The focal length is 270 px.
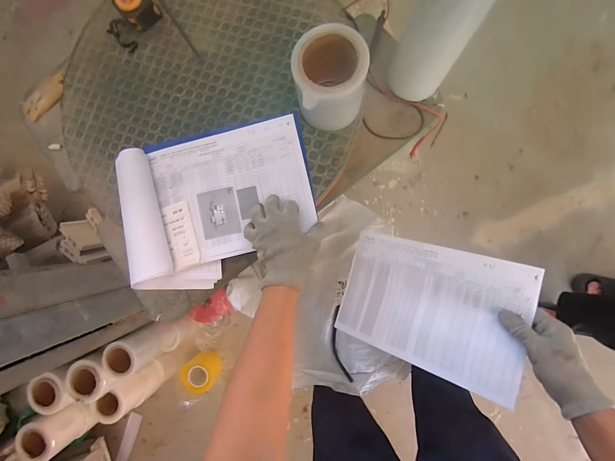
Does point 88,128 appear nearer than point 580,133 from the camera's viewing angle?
Yes

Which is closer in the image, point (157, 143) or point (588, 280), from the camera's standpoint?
point (157, 143)

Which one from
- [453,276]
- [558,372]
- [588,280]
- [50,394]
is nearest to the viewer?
[558,372]

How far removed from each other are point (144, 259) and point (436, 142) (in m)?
1.067

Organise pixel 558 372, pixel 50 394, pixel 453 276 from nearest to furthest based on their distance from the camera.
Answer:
1. pixel 558 372
2. pixel 453 276
3. pixel 50 394

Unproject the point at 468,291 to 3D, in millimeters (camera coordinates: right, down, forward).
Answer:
(263, 100, 434)

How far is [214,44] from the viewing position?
48.2cm

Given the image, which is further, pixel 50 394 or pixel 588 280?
pixel 588 280

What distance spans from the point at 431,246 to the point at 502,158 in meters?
0.837

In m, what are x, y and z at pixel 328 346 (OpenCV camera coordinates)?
(0.058, 0.326, 0.743)

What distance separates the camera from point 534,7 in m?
0.929

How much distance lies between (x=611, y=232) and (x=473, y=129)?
25.51 inches

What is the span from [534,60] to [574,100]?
213mm

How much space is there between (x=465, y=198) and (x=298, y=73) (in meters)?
0.948

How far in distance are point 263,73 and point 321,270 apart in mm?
478

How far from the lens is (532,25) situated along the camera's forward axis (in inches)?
37.14

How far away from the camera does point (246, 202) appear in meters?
0.461

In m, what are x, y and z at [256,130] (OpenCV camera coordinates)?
(-0.088, -0.173, 0.460)

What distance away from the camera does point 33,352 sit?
53.0cm

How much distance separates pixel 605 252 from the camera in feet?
3.404

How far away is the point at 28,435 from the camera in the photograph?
78.3 cm

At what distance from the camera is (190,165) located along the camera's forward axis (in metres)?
0.469

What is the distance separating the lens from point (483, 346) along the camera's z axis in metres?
0.405
